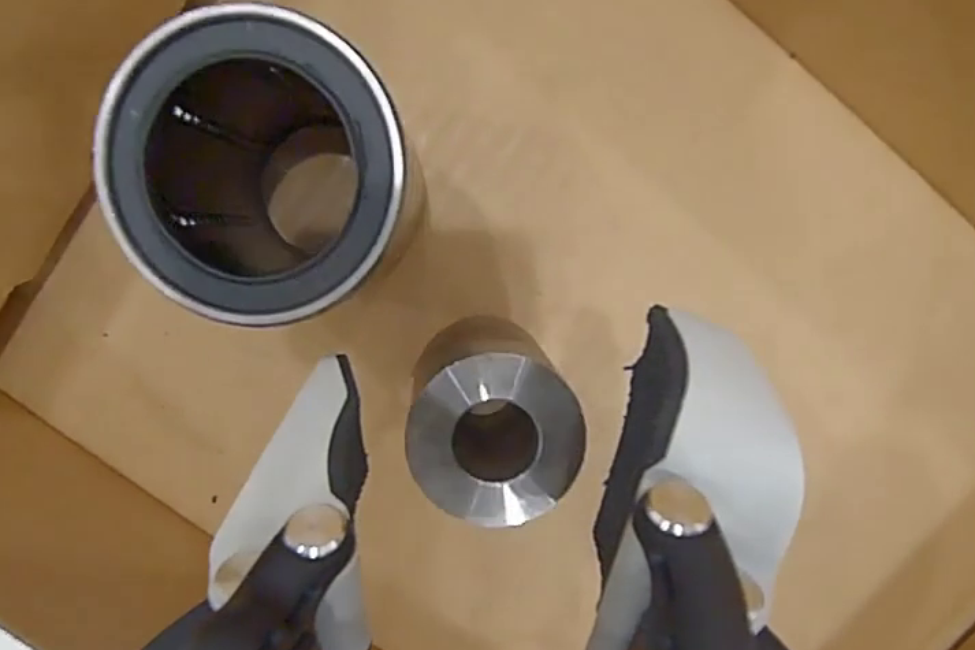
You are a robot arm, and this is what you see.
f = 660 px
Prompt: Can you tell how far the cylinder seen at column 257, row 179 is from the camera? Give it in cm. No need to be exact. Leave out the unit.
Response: 16

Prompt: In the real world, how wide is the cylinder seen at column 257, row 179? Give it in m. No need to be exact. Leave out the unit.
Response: 0.05

